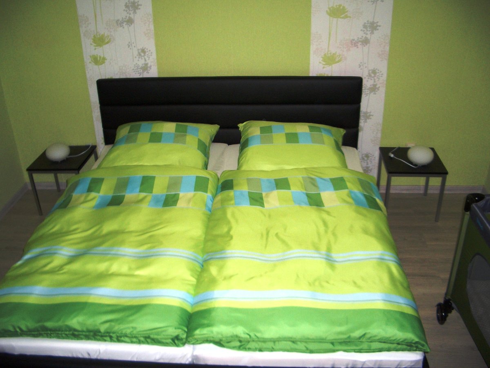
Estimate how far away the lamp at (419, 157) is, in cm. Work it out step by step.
Opposite edges: (406, 155), (434, 155)
Real size ≈ 18.3 cm
Apparent size = 434 - 406 = 28 px
Focal length ≈ 500 px
Depth = focal length · real size / apparent size = 500 · 18.3 / 28 = 326.8 cm
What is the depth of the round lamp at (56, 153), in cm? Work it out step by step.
Opposite edges: (45, 152), (69, 152)
Real size ≈ 17.7 cm
Apparent size = 69 - 45 = 24 px
Depth = focal length · real size / apparent size = 500 · 17.7 / 24 = 368.8 cm
